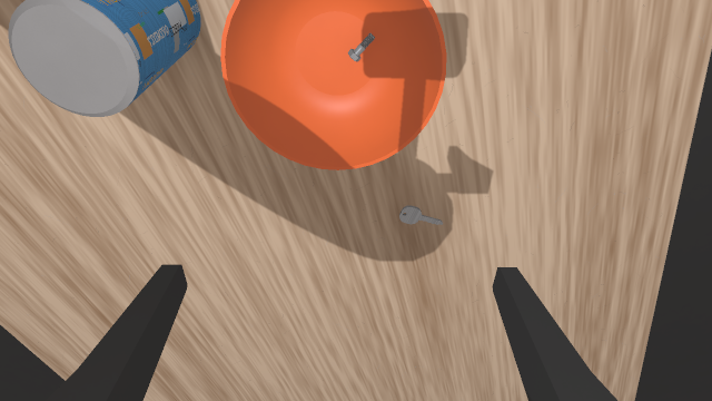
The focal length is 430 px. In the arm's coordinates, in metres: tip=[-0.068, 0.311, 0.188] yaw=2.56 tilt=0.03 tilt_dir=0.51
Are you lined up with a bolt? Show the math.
Bolt: at (361, 48)
Going straight down, the gripper lands at: (351, 60)
Offset right in the picture ≈ 0.007 m
Offset up in the picture ≈ 0.012 m
Picture right, in the arm's axes = (cos(yaw), sin(yaw)) = (cos(2.56), sin(2.56)) = (-0.836, 0.549)
Picture up, in the arm's axes = (-sin(yaw), cos(yaw)) = (-0.549, -0.836)
Move = offset right · picture right + offset up · picture up = 0.007 · (-0.836, 0.549) + 0.012 · (-0.549, -0.836) = (-0.012, -0.006) m
New position = tip + move = (-0.068, 0.311) + (-0.012, -0.006) = (-0.080, 0.305) m
Distance to move = √((-0.012)² + (-0.006)²) = 0.013 m
Lined up (within 0.02 m)? 0.013 < 0.02, so yes
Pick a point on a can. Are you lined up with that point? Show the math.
Can: at (99, 48)
Going straight down, the gripper lands at: (351, 60)
Offset right in the picture ≈ -0.130 m
Offset up in the picture ≈ 0.041 m
Picture right, in the arm's axes = (cos(yaw), sin(yaw)) = (cos(2.56), sin(2.56)) = (-0.836, 0.549)
Picture up, in the arm's axes = (-sin(yaw), cos(yaw)) = (-0.549, -0.836)
Move = offset right · picture right + offset up · picture up = -0.130 · (-0.836, 0.549) + 0.041 · (-0.549, -0.836) = (0.086, -0.106) m
New position = tip + move = (-0.068, 0.311) + (0.086, -0.106) = (0.018, 0.205) m
Distance to move = √(0.086² + (-0.106)²) = 0.136 m
Lined up (within 0.02 m)? 0.136 ≥ 0.02, so no
